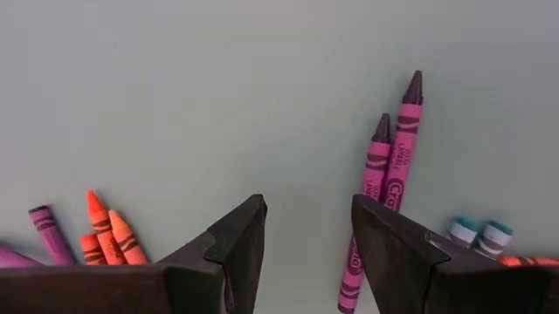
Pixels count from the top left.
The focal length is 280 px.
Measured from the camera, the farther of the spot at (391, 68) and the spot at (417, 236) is the spot at (391, 68).
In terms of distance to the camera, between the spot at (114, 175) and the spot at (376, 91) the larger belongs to the spot at (114, 175).
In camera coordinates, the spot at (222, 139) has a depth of 13.4 centimeters.
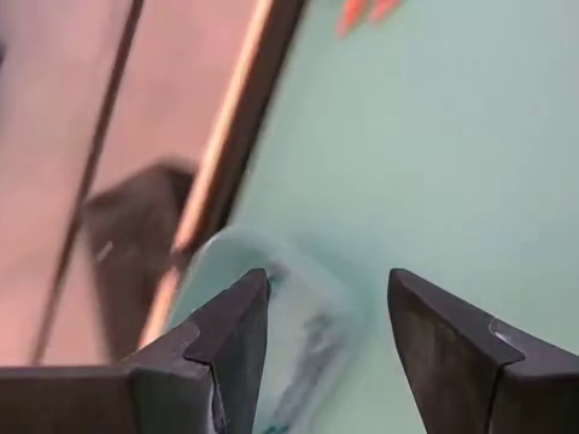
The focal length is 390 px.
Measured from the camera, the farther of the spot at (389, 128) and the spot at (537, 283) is the spot at (389, 128).
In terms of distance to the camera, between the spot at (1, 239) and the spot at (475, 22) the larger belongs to the spot at (1, 239).
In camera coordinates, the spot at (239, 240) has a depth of 26.0 centimeters.
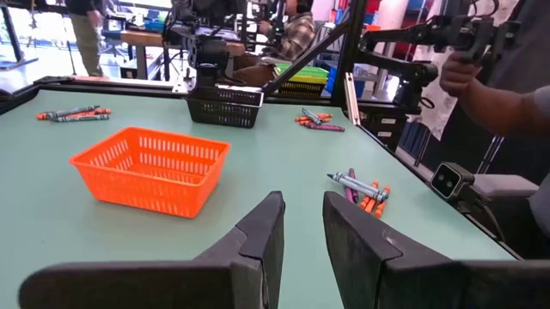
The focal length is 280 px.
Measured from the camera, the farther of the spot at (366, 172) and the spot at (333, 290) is the spot at (366, 172).
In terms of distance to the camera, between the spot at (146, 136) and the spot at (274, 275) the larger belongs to the spot at (146, 136).
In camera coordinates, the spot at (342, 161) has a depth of 49.1 centimeters.
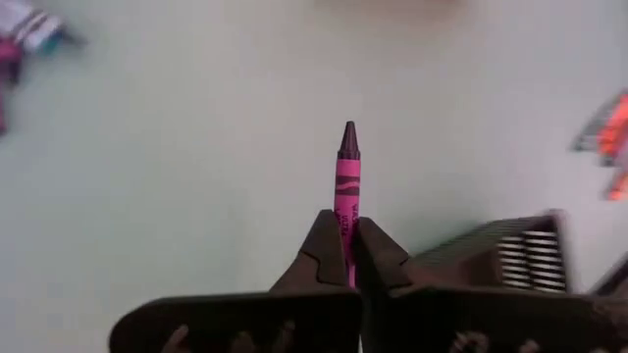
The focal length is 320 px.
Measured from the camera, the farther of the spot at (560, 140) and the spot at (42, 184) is the spot at (560, 140).
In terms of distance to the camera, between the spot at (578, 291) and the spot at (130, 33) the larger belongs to the spot at (578, 291).
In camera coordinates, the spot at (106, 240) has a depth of 17.2 centimeters.
